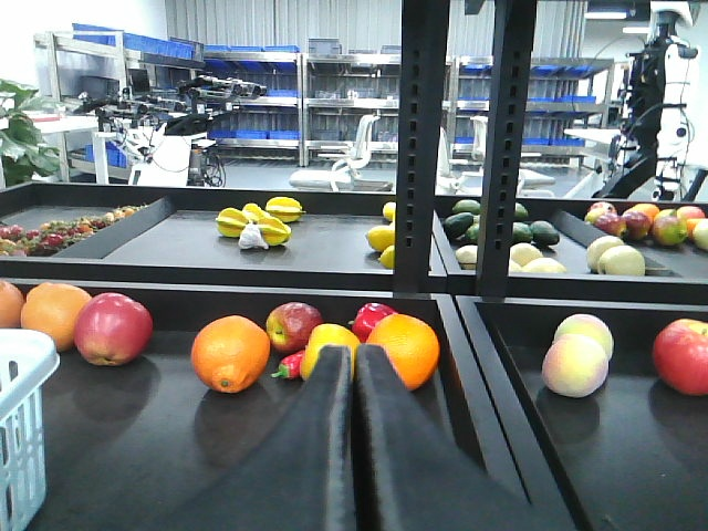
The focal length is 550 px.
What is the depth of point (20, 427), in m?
0.43
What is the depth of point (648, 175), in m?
2.35
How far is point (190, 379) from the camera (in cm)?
70.9
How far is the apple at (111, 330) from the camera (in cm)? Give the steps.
Physical size ≈ 9.3 cm
Edge pixels: (95, 364), (128, 298)
Apparent size = √((128 - 95)² + (364 - 298)²) = 74 px
Distance = focal length × physical size / apparent size = 550 × 9.3 / 74 = 69.1 cm
